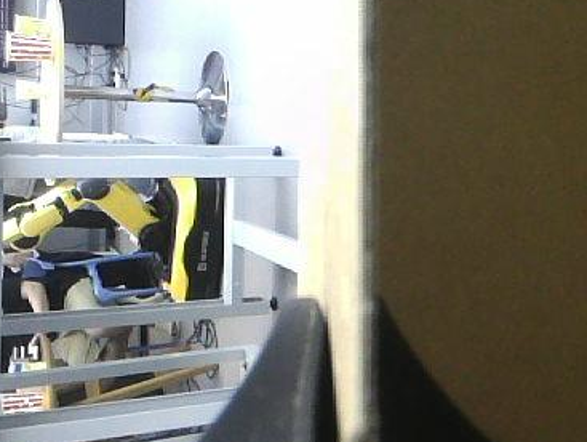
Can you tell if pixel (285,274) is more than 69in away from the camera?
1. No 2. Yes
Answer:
2
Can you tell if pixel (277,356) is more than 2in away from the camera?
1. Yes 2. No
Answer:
1
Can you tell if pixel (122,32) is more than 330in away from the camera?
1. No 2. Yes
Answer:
1
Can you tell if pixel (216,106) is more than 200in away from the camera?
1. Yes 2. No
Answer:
2
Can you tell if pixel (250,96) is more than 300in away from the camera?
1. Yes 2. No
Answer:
2
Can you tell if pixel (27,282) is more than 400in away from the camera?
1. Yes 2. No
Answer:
2
